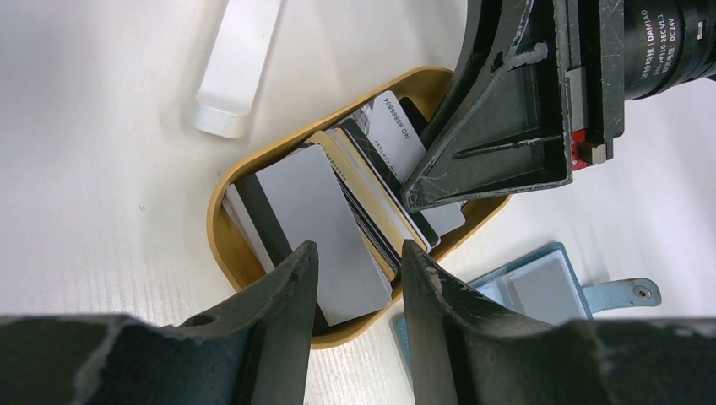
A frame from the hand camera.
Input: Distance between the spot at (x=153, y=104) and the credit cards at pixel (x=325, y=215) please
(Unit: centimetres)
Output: 12.2 centimeters
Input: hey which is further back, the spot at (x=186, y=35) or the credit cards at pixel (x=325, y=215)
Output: The spot at (x=186, y=35)
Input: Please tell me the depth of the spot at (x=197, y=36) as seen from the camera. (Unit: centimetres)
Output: 22.4 centimeters
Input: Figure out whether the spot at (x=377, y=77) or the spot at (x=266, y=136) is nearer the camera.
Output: The spot at (x=266, y=136)
